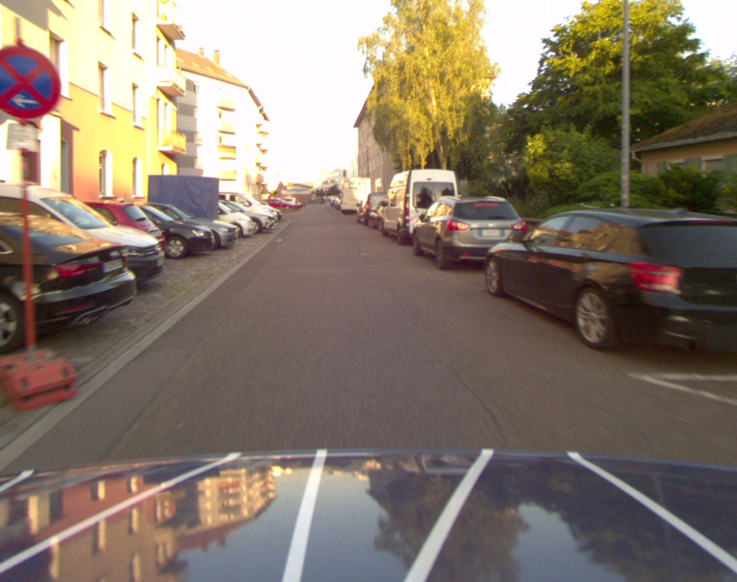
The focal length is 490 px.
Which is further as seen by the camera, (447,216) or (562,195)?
(562,195)

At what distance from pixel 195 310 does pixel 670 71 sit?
97.6ft

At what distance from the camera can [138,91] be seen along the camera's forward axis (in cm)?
2227

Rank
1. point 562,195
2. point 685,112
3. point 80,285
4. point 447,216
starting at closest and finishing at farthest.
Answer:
point 80,285, point 447,216, point 562,195, point 685,112

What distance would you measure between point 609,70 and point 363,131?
47266 millimetres

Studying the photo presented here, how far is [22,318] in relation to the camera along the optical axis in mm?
4500

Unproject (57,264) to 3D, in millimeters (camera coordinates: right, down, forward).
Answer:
(-3132, -257, 4662)

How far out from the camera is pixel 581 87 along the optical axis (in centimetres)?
3156

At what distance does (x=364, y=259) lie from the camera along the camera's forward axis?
1310 cm

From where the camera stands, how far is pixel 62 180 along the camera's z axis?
15958 millimetres

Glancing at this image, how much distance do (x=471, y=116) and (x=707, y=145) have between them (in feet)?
37.6

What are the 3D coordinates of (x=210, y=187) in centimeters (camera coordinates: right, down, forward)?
(-571, -368, 1664)

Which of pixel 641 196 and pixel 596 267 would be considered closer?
pixel 596 267

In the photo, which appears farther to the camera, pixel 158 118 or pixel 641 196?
pixel 158 118

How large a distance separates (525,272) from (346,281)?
3.99 m

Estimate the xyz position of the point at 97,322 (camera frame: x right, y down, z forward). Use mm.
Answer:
(-2827, 318, 4950)

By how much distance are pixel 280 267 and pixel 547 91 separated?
26.1 meters

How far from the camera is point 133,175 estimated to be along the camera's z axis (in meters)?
21.9

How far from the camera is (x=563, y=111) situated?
28.8m

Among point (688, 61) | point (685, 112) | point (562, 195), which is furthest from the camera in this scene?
point (688, 61)

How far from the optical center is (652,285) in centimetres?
442

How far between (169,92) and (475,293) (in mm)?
24293

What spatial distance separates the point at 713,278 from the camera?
175 inches
